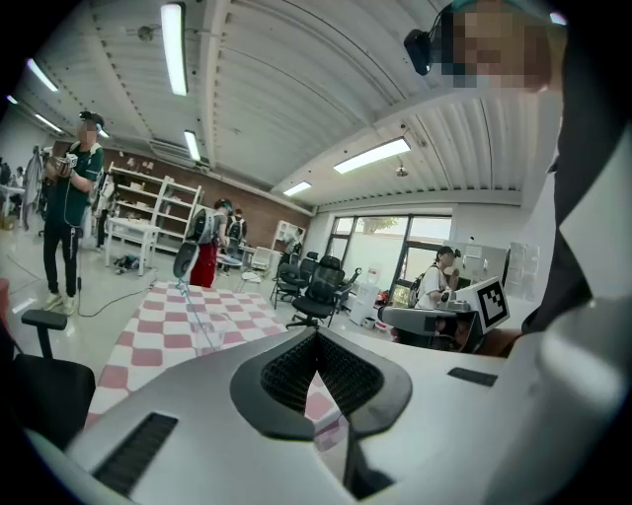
What depth does the camera see the spot at pixel (303, 190) at in meters? Reply in plain English.
Looks like 4.32 m.
The spot at pixel (425, 181) to the spot at pixel (251, 209), how far in meters? Reply in plain English.
The distance is about 4.69 m.
Let me know the depth of the spot at pixel (381, 211). (in meters) Reply in plain English.
Its depth is about 3.37 m.
Tell me if the spot at pixel (425, 181) is nearer to the camera than 4 m.
Yes.
I'd like the distance from the camera to the spot at pixel (370, 180). (in meters) Reply in plain English.
Depth: 2.79 m.
How much distance separates the camera from the spot at pixel (390, 263) in meters? Reply in plain English.
Close to 3.17 m.
